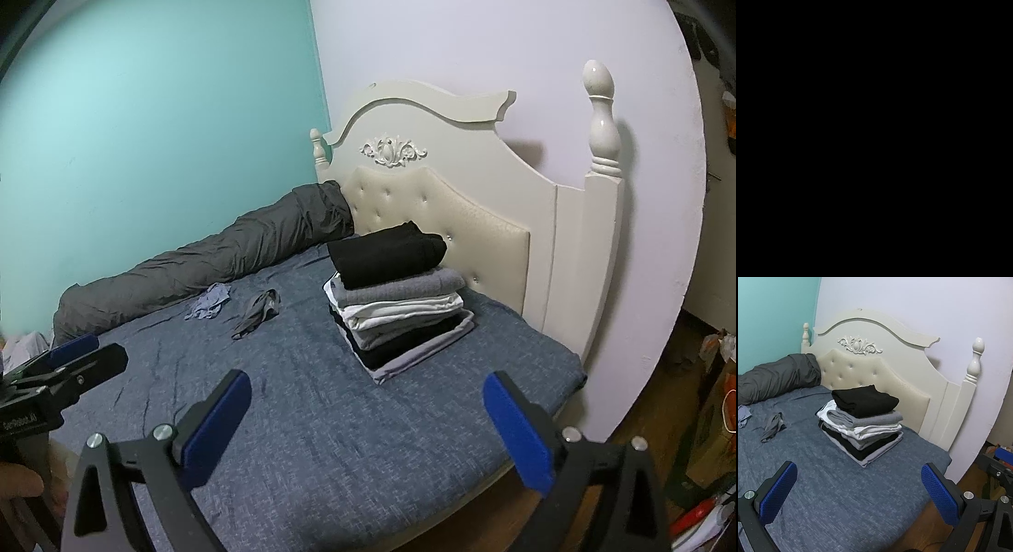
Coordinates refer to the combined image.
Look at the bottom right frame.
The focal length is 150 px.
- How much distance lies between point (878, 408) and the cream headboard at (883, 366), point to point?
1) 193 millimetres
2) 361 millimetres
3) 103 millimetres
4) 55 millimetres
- 2)
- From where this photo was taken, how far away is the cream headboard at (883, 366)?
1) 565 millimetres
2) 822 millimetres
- 2)
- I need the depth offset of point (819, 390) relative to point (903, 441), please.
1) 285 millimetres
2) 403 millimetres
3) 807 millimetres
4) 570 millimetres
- 2)
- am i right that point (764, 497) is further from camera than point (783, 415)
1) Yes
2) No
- 2)
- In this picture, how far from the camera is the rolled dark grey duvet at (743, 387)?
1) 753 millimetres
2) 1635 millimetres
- 1)
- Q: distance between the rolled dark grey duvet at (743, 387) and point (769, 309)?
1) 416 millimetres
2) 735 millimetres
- 2)
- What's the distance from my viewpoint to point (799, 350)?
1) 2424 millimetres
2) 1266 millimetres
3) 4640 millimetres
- 2)
